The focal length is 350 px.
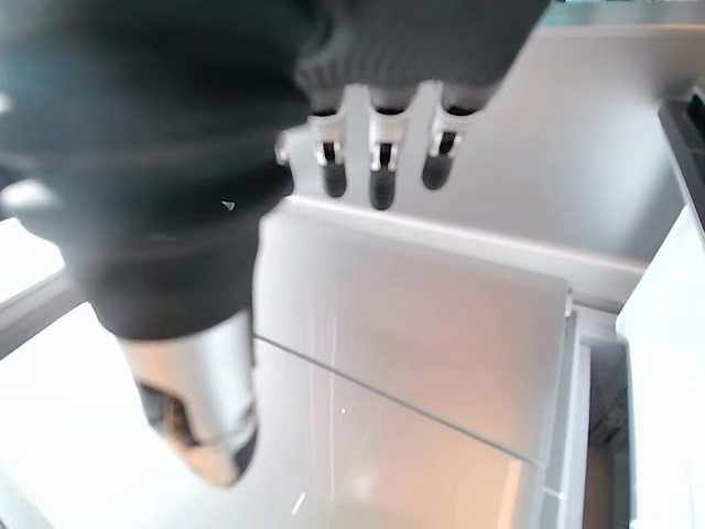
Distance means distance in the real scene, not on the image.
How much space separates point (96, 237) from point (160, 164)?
0.019 m

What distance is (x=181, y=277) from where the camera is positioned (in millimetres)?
76

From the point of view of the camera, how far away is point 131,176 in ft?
0.201

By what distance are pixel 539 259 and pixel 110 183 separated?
1040 mm

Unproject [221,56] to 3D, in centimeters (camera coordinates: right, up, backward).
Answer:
(-1.8, 3.6, -5.6)

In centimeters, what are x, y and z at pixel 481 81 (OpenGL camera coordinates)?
(3.5, 4.8, -8.3)

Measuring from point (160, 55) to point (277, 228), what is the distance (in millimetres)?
1088

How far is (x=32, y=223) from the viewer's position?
64 millimetres

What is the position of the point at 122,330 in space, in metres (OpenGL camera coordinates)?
(-0.050, -0.011, -0.081)

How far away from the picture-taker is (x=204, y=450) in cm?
10.3

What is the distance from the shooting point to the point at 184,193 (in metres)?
0.066

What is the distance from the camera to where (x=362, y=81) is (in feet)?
0.262

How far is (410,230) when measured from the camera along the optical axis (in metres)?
1.050

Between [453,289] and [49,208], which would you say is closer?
[49,208]

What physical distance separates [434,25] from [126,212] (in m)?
0.070

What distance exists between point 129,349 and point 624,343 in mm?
994

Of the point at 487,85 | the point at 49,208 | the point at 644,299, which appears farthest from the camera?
the point at 644,299

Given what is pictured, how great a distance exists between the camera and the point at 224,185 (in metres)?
0.069

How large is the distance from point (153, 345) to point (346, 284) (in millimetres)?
823

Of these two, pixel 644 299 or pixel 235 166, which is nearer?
pixel 235 166

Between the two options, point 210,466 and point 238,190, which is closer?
point 238,190

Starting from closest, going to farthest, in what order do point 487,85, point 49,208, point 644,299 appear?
point 49,208, point 487,85, point 644,299

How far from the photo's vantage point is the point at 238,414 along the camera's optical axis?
10.3 centimetres
